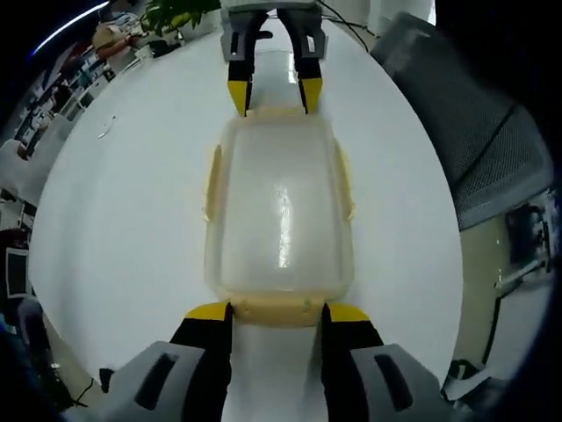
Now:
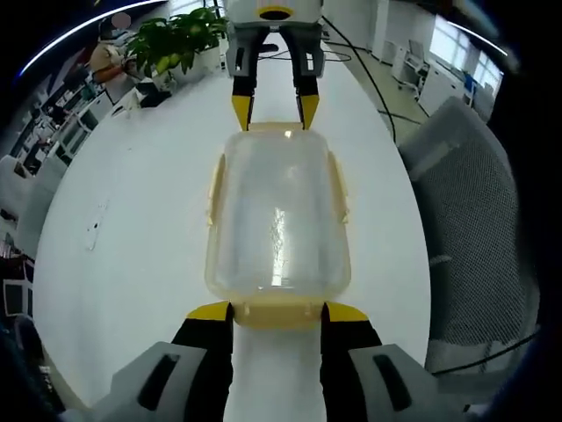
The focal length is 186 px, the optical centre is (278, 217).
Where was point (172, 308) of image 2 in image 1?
[181, 119]
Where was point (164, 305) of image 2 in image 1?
[173, 121]
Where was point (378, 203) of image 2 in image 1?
[352, 65]
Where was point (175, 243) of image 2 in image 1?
[193, 88]
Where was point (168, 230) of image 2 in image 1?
[187, 86]
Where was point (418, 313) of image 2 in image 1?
[410, 122]
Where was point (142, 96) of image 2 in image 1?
[153, 53]
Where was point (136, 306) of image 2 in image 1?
[143, 137]
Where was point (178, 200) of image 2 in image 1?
[198, 74]
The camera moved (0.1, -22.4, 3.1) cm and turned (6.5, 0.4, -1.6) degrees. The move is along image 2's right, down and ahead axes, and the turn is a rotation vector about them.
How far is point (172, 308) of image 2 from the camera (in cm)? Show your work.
In image 1: (181, 119)
Lens distortion: too large to triangulate
Estimated depth ≈ 18.3 cm
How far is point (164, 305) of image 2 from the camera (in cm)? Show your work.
In image 1: (173, 121)
Lens distortion: too large to triangulate
Estimated depth ≈ 18.4 cm
